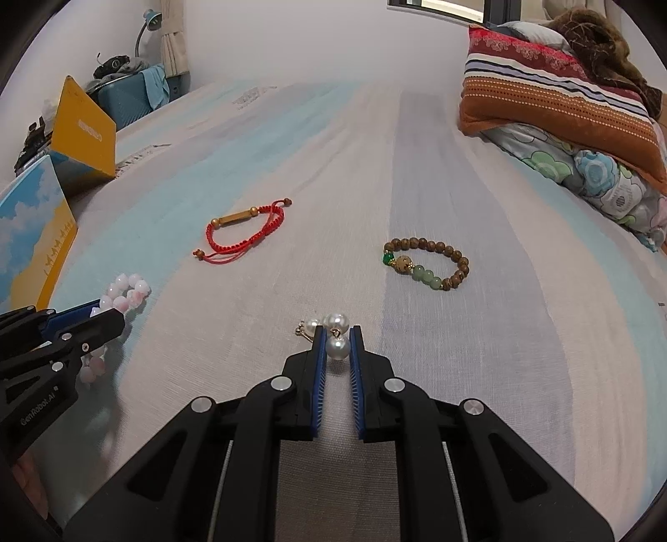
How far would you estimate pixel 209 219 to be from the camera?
0.699ft

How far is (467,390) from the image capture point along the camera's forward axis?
0.122 m

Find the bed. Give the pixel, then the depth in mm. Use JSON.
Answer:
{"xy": [417, 175], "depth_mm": 321}

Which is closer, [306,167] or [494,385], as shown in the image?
[494,385]

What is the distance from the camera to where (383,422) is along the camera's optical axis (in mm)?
66

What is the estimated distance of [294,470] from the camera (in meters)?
0.091

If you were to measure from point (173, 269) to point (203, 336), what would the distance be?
69 millimetres

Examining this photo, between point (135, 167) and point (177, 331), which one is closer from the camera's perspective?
point (177, 331)

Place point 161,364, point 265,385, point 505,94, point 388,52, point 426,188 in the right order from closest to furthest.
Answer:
point 265,385 < point 161,364 < point 426,188 < point 505,94 < point 388,52

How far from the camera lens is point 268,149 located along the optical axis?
0.366 m

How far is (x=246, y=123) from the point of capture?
1.675 ft

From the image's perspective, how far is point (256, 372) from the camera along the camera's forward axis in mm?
123

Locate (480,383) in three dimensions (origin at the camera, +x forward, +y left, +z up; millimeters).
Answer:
(124, -82, -66)

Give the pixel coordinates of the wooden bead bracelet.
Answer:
[427,263]

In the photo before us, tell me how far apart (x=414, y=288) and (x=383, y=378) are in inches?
3.78

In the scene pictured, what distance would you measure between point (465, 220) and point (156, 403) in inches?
11.89

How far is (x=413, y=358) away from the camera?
0.136 m

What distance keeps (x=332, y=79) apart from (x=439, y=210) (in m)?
0.976

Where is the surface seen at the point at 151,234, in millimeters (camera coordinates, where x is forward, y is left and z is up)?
(195, 181, 36)

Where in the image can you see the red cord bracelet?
[246,232]
